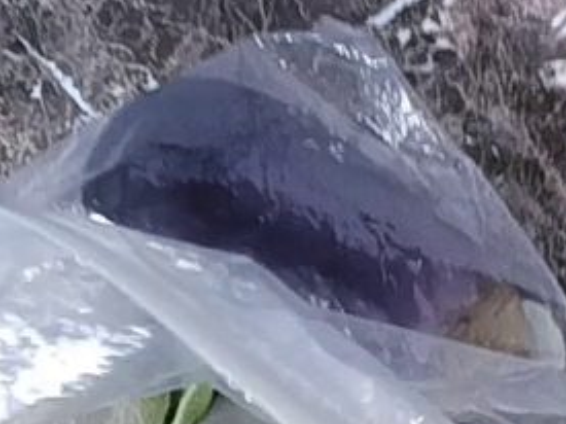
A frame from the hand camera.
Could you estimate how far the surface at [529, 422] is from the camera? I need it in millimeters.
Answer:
Around 174 mm.
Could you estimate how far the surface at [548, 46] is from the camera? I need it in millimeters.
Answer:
Around 235 mm.
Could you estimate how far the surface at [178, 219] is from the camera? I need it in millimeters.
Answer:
Around 174 mm.
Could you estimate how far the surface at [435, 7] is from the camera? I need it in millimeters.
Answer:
Around 259 mm.
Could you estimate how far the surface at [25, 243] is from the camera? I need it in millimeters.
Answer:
Around 89 mm.
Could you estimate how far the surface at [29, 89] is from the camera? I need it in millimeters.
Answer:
Around 329 mm.
